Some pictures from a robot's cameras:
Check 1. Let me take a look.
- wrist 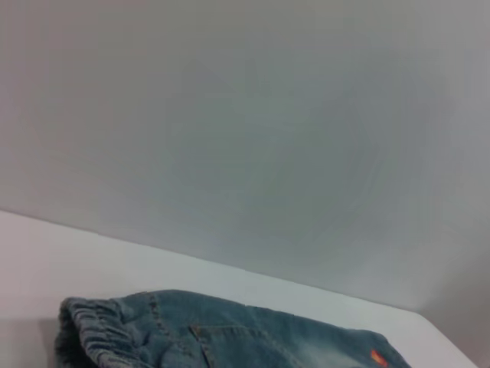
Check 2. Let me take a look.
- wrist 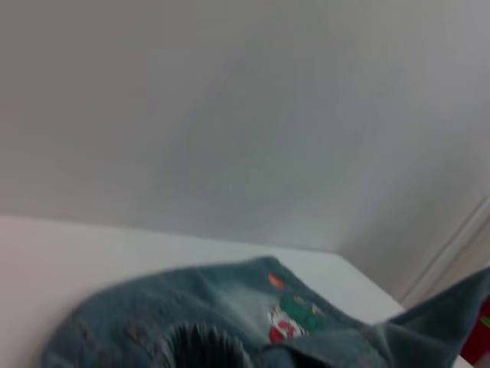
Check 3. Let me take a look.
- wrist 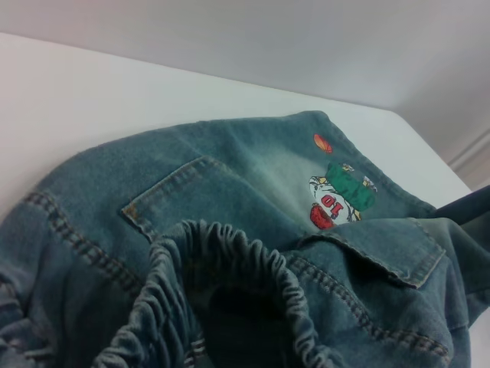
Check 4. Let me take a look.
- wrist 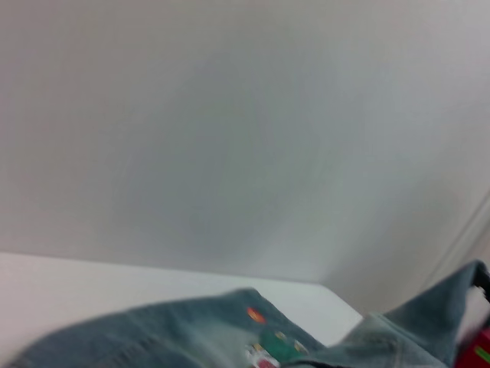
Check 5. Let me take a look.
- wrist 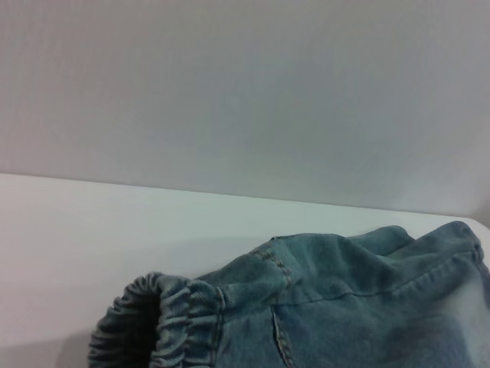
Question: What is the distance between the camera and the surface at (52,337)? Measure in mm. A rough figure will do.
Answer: About 237 millimeters

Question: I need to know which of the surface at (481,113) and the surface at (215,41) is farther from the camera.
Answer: The surface at (481,113)

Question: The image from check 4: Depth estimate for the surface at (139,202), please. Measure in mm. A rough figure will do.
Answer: About 492 millimeters

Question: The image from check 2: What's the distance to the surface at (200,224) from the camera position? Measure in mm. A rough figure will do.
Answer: About 593 millimeters

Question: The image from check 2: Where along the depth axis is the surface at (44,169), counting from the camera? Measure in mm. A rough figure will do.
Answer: About 414 millimeters

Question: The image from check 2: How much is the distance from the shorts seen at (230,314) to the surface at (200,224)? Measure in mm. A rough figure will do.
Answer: About 150 millimeters

